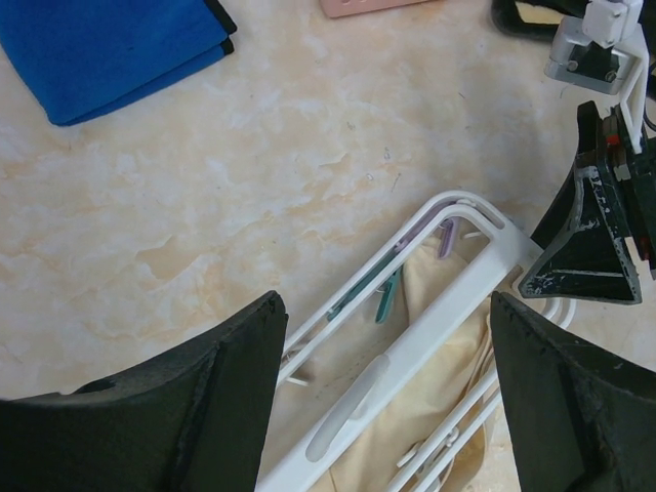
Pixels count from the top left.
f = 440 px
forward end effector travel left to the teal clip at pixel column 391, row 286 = 11.2 cm
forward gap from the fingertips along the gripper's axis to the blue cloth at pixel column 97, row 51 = 23.6 cm
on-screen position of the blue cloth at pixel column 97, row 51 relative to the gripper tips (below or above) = above
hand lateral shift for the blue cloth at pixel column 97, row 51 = 21.4 cm left
